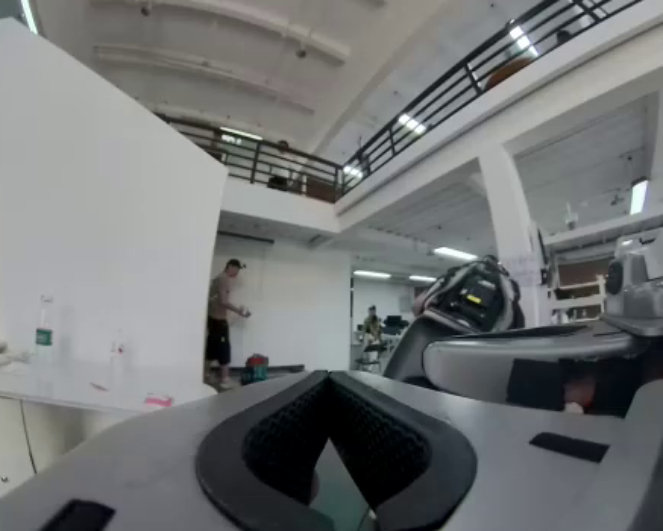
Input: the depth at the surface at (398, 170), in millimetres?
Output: 2353
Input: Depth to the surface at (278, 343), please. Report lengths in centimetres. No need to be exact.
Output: 393
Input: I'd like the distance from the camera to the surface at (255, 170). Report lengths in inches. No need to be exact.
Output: 121
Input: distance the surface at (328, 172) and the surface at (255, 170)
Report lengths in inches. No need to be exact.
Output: 48
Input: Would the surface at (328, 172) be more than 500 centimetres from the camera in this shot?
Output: nope
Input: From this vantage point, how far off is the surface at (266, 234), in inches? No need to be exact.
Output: 154
